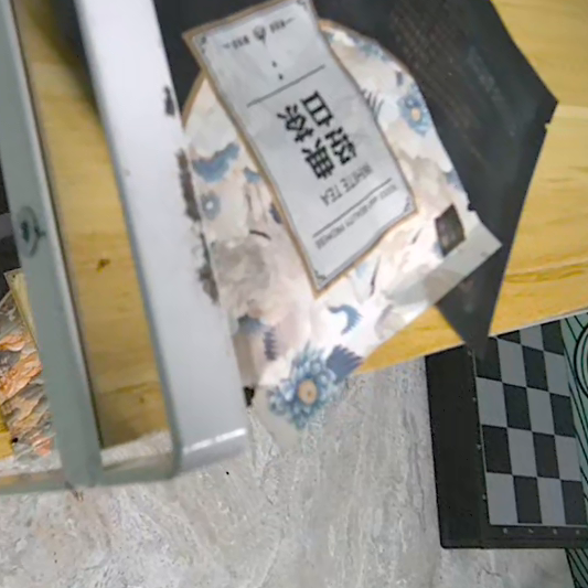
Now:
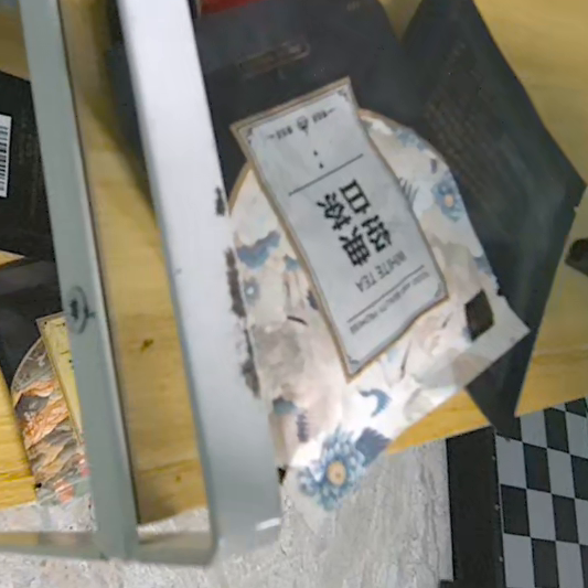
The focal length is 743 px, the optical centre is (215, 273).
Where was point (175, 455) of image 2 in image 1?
[137, 376]
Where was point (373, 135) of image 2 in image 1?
[334, 46]
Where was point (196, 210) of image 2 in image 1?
[143, 110]
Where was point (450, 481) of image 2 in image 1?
[432, 424]
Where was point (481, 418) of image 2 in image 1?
[454, 336]
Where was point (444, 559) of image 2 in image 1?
[428, 500]
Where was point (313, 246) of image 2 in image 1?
[274, 158]
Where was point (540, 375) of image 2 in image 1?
[514, 294]
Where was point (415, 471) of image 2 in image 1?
[397, 416]
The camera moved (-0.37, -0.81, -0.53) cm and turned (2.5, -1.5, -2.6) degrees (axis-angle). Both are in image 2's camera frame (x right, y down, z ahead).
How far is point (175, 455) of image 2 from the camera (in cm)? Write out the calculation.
In image 1: (137, 376)
Lens distortion: small, but non-square pixels can throw off triangulation
Depth ≈ 12.4 cm
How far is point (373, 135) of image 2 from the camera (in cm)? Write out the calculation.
In image 1: (334, 46)
Lens distortion: small, but non-square pixels can throw off triangulation
Depth ≈ 16.3 cm
